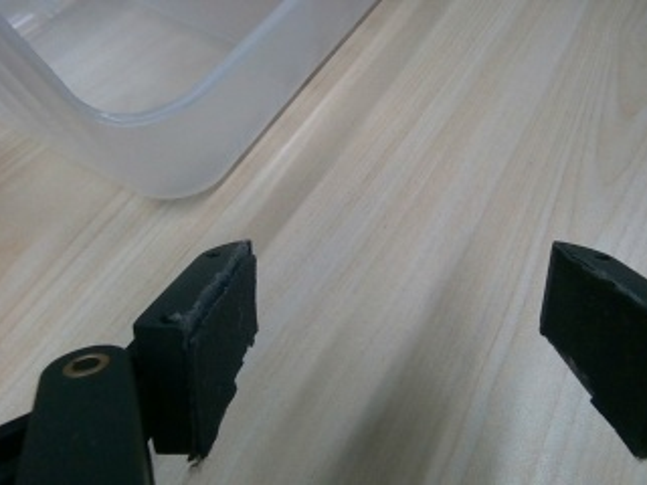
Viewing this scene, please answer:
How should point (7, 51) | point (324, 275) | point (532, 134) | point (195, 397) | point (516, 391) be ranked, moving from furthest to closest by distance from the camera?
point (532, 134) → point (324, 275) → point (516, 391) → point (7, 51) → point (195, 397)

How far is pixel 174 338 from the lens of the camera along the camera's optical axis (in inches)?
2.62

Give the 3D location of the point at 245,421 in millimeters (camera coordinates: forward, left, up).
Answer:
(131, 23, -53)

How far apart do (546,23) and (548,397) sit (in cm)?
18.4

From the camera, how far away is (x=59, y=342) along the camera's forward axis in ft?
0.473

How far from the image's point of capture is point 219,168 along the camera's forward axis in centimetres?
15.9

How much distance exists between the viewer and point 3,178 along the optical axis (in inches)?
6.83

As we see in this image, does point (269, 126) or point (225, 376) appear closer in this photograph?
point (225, 376)

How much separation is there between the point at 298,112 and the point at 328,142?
21mm

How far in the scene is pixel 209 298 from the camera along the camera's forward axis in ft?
0.246

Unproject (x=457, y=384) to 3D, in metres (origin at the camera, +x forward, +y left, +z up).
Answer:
(0.134, -0.042, -0.045)

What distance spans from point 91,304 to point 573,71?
0.222 metres

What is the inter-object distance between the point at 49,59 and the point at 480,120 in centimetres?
19.0

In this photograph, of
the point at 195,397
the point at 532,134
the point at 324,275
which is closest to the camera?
the point at 195,397

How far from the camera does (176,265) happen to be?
0.156 metres

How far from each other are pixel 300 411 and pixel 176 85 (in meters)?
0.144

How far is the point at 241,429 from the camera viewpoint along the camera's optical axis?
13.0cm

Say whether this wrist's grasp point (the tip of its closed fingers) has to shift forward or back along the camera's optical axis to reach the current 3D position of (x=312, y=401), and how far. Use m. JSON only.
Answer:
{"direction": "forward", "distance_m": 0.021}

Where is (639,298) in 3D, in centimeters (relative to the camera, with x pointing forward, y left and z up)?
(6.7, -5.2, -0.9)

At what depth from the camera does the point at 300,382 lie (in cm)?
13.6

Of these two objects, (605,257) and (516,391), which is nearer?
(605,257)

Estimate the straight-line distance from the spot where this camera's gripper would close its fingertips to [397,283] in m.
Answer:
0.039

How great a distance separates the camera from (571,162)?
0.564ft

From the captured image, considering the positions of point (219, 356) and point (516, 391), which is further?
point (516, 391)

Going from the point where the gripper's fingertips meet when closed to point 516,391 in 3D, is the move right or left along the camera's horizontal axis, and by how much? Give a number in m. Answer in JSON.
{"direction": "right", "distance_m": 0.041}

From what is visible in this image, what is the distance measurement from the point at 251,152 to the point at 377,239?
0.062 meters

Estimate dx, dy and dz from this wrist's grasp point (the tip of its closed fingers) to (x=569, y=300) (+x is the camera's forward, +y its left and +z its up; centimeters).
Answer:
(-2.7, -3.0, -0.4)
